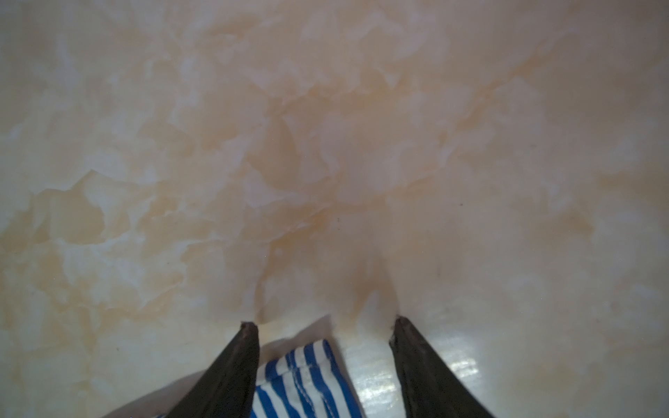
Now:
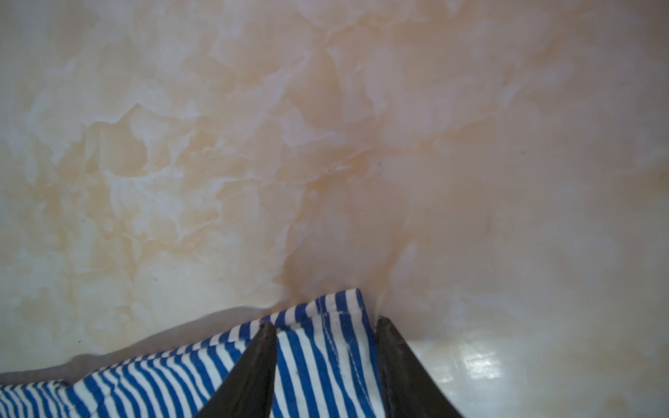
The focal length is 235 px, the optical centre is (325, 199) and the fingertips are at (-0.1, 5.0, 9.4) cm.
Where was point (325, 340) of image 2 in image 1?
[298, 394]
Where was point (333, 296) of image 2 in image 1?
[301, 349]
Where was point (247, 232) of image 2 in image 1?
[214, 292]
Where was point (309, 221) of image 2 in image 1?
[275, 278]
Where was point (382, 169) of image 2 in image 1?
[341, 224]
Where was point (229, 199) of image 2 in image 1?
[194, 261]
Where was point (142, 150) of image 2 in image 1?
[99, 216]
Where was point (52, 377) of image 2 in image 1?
out of view
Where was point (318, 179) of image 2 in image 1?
[282, 236]
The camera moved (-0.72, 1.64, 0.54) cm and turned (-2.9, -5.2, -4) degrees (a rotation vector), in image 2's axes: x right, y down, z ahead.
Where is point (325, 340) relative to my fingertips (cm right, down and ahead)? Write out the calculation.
Same point in image 1: (298, 394)
Lens distortion: small, but non-square pixels can throw off triangulation
Estimated depth: about 10.0 cm
Right of the camera: about 0.0 cm
Down from the camera: about 5.6 cm
Offset = (right, down, depth) - fingertips = (0.0, 5.6, 10.0) - (-0.1, 5.0, 9.4) = (0.1, 0.6, 0.6) cm
Would closing now pinch that exact spot? yes
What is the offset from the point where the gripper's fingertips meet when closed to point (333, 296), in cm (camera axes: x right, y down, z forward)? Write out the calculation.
Same point in image 1: (301, 349)
Lens distortion: small, but non-square pixels can throw off triangulation
Estimated depth: about 9.8 cm
Right of the camera: about 0.3 cm
Down from the camera: about 3.8 cm
Offset = (right, down, depth) - fingertips = (0.3, 3.8, 9.8) - (-0.1, 5.0, 9.4) = (0.4, -1.2, 0.4) cm
Would closing now pinch that exact spot? maybe
